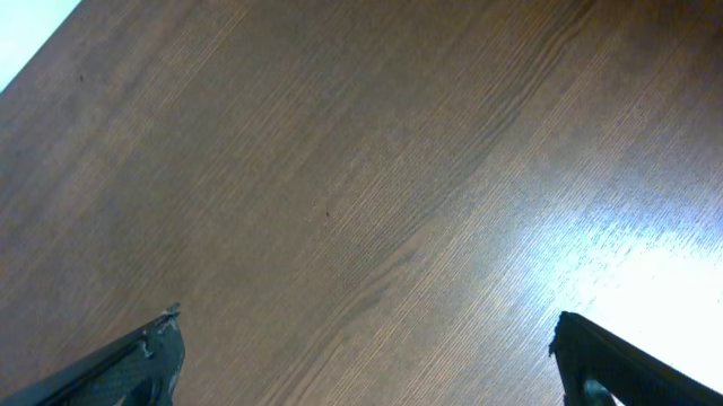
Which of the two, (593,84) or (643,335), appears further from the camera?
(593,84)

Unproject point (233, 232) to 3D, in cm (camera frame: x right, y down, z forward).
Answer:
(-11.8, 3.0, 34.5)

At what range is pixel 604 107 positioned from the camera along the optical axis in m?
0.344

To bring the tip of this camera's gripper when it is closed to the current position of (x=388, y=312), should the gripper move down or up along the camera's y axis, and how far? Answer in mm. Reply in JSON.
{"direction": "down", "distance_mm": 66}

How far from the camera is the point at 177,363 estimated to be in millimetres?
96

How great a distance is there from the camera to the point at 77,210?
354 mm

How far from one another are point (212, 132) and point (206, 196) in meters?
0.063

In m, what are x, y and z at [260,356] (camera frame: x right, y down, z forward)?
(-0.089, 0.142, 0.332)

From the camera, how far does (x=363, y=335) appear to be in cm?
33.1

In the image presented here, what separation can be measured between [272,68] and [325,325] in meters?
0.253

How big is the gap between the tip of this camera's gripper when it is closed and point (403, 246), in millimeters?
247

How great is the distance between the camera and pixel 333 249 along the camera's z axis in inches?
13.39

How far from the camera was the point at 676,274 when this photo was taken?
32.5 centimetres

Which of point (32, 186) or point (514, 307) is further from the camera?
point (32, 186)

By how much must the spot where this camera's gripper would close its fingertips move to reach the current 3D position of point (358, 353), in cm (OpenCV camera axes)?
(0.1, 10.2, 23.4)

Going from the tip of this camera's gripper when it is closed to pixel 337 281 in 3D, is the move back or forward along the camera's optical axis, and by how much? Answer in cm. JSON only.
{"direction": "forward", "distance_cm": 24.2}

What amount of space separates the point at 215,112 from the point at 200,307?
7.38 inches

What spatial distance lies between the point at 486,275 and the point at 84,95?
1.416 ft

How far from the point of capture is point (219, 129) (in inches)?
14.05

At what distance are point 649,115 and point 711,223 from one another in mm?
112

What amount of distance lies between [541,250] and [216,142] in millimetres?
323

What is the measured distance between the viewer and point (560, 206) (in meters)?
0.336

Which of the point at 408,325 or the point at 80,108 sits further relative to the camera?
the point at 80,108

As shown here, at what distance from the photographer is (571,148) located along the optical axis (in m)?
0.341

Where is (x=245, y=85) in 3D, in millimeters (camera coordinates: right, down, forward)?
(-111, -115, 361)
